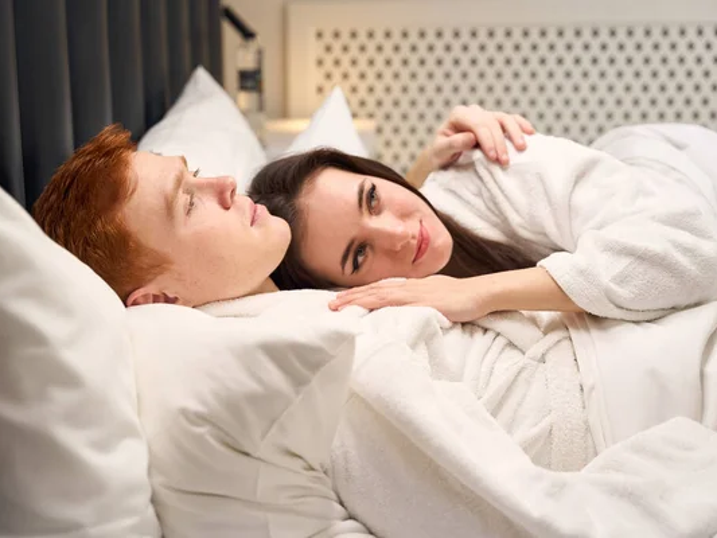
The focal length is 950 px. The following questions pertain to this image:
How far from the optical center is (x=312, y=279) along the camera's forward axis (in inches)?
59.4

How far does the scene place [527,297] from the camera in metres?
1.34

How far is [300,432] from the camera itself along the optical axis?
0.93 metres

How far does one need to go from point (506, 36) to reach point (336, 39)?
0.54 m

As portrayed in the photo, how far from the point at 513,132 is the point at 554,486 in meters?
0.80

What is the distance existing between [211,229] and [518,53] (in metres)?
2.02

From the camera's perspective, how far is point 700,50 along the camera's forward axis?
298 centimetres

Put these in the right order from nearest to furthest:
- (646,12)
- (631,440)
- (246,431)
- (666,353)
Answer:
(246,431), (631,440), (666,353), (646,12)

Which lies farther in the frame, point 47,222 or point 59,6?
point 59,6

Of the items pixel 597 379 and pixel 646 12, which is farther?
pixel 646 12

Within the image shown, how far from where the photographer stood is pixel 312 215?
1.46m

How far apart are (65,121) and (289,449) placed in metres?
0.75

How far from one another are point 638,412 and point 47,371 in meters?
0.78

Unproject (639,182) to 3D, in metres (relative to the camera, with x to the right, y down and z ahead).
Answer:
(0.45, -0.14, 1.51)

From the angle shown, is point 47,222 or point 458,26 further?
point 458,26

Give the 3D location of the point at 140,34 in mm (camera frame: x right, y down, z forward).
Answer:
(-462, -497, 1998)

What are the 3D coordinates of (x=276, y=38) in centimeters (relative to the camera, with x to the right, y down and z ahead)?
(-27, -76, 310)

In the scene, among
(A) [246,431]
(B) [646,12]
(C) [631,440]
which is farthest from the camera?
(B) [646,12]

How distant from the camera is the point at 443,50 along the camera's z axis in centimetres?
302

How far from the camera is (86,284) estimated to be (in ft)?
3.01

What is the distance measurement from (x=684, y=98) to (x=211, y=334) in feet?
8.02

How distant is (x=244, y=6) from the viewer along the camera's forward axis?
10.1ft

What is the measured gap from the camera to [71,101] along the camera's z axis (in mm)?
1614
